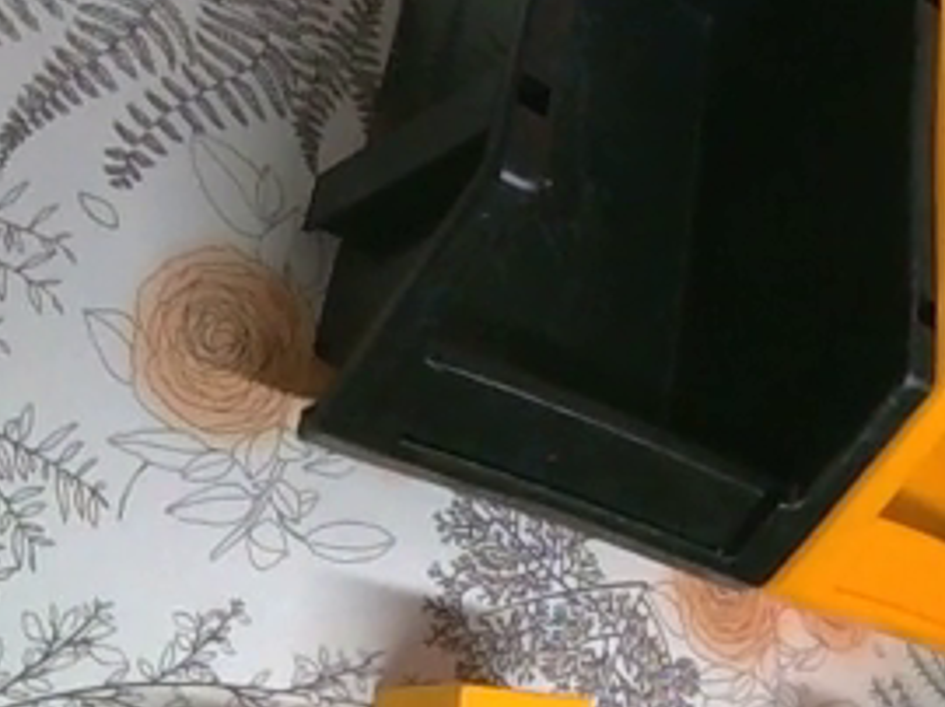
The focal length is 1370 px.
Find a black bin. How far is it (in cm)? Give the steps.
Location: (631, 306)
Edge pixels: (401, 32), (927, 176)
Size in pixels = sqrt((927 - 401)^2 + (176 - 32)^2) = 545 px
Actual size: about 12.8 cm
Distance from the camera = focal length * actual size / size in pixels = 1370 * 12.8 / 545 = 32.2 cm
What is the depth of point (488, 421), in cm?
26.6
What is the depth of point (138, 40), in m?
0.285
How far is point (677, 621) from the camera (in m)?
0.334
